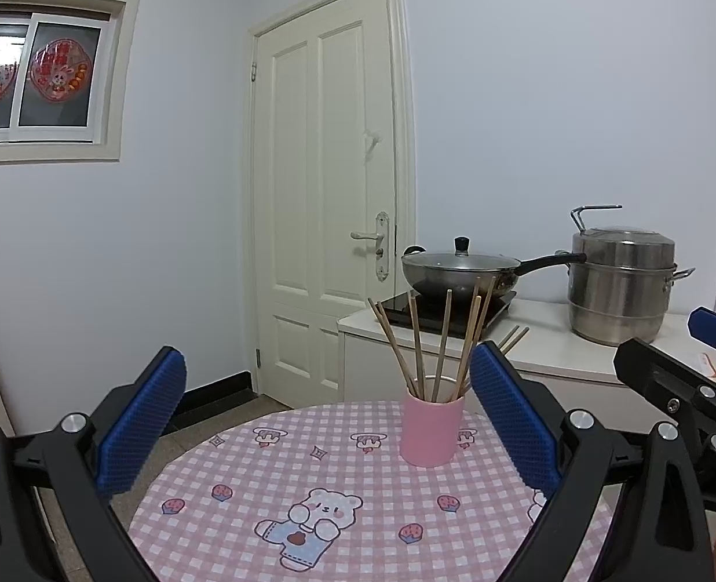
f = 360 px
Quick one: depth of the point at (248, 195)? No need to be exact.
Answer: 6 ft
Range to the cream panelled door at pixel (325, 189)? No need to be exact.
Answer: 5 ft
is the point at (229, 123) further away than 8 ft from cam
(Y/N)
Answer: N
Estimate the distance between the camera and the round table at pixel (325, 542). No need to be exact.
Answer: 1 ft
